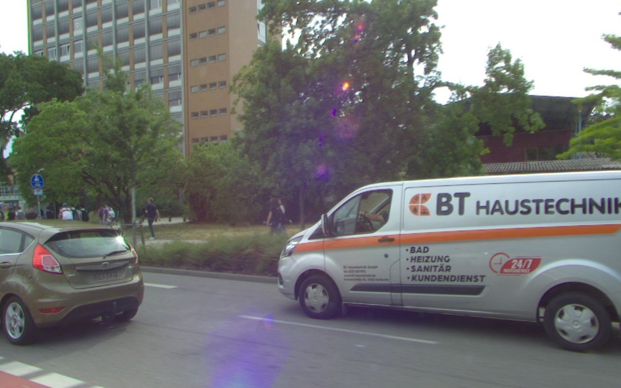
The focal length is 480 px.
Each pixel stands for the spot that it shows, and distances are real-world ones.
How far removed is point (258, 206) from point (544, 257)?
24589 millimetres

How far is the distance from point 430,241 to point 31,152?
22956 millimetres

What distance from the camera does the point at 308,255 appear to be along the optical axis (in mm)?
7081

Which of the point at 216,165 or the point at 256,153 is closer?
the point at 256,153

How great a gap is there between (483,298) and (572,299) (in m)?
0.93

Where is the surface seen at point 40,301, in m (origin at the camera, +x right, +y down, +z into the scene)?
(-3.03, 1.16, 5.18)

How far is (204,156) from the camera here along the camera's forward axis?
87.4 feet

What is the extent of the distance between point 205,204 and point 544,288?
1250 inches

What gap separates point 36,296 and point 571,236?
6.06m

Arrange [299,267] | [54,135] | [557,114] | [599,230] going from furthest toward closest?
[557,114], [54,135], [299,267], [599,230]

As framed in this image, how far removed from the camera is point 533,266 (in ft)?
18.2

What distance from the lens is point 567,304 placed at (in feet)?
17.8

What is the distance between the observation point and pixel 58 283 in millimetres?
5258

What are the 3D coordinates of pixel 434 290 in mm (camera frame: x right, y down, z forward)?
(1559, 1176, 6027)

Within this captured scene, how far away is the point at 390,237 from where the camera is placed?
6.38 meters

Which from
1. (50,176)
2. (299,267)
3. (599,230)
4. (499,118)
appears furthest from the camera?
(50,176)

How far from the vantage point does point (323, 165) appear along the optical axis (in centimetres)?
1711

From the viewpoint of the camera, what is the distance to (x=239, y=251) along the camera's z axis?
11650 millimetres

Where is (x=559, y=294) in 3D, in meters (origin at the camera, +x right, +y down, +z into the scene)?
(2.78, 1.09, 5.38)

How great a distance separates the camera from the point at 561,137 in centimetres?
4777

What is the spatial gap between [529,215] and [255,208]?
24.6 m

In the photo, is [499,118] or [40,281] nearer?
[40,281]

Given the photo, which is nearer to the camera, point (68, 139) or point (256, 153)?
point (256, 153)
